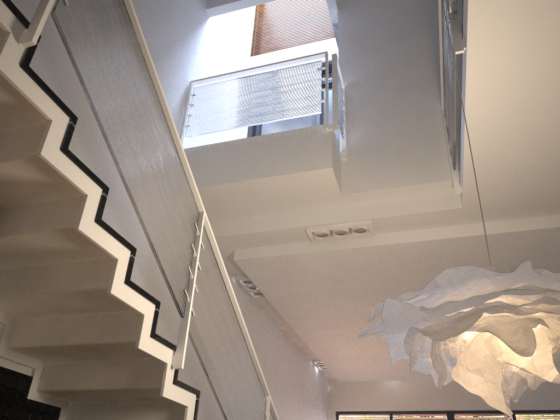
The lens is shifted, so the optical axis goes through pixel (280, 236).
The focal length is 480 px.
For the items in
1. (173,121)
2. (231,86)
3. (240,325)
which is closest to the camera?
(173,121)

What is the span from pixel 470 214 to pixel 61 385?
3.61 m

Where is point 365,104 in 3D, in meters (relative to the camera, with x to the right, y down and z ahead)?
(0.90, -1.38, 5.08)

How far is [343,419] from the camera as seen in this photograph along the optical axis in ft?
33.2

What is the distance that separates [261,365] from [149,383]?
4.09 meters

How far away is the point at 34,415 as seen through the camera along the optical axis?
9.20ft

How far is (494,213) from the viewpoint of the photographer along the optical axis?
4.43 m

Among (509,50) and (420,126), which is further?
(420,126)

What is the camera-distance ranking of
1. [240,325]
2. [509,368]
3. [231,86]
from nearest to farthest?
[509,368]
[240,325]
[231,86]

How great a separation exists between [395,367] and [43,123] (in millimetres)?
8002

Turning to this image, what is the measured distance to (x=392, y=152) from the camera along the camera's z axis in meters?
4.69

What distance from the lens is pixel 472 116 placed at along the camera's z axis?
3.37 meters

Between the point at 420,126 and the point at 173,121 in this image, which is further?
the point at 420,126

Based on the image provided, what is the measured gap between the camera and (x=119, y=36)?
2398 millimetres

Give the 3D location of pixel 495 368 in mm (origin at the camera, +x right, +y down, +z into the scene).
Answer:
(791, 485, 1776)

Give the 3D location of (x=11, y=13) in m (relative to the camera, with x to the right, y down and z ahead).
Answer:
(-1.00, -0.84, 1.81)

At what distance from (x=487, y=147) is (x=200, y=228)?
2.24 metres

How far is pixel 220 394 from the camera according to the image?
10.0ft

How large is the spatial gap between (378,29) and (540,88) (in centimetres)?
289

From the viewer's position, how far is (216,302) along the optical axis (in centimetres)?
315

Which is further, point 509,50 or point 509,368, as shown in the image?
point 509,50

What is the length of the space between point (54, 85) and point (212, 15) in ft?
11.1

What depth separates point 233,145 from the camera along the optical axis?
4.76m
